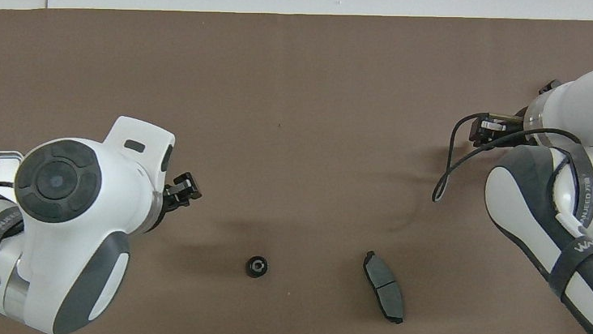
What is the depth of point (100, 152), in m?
0.474
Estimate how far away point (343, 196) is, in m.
0.888
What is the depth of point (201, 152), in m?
0.895
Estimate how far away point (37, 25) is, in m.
0.924
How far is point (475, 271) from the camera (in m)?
0.877
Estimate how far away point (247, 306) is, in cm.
86.1
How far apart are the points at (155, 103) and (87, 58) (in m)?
0.141
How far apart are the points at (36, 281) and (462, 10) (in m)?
0.809
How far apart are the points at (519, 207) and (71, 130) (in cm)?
67.9
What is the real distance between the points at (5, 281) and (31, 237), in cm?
5.3
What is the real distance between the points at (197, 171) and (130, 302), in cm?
23.1
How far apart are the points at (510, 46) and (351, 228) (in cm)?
40.9
